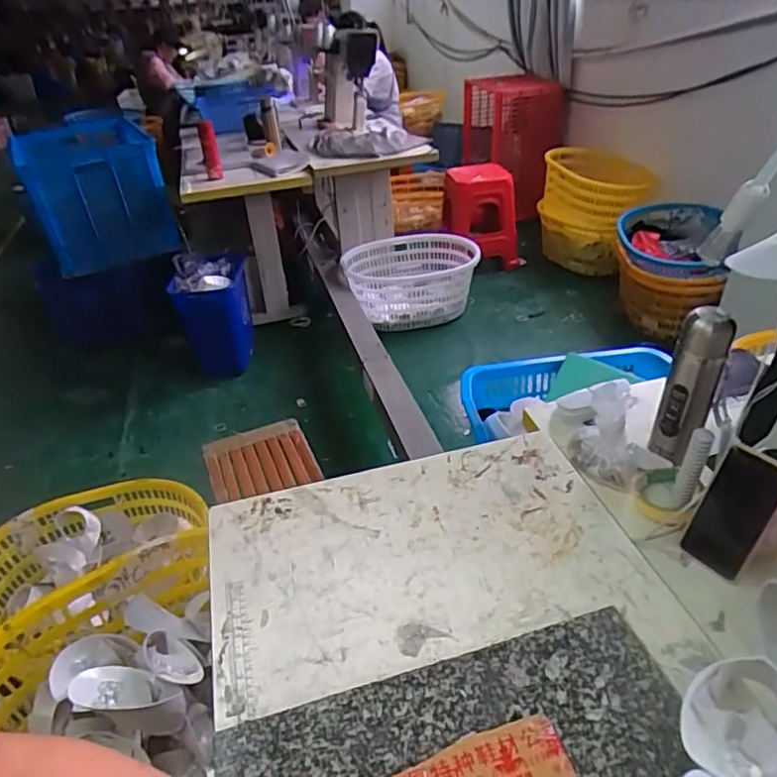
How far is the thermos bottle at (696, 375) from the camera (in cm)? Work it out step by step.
Edge pixels: (715, 306), (669, 462)
Actual size ≈ 23.3 cm
Apparent size = √((715 - 669)² + (462 - 306)²) = 163 px
Focal length ≈ 570 px
Depth = focal length × actual size / apparent size = 570 × 23.3 / 163 = 81.5 cm
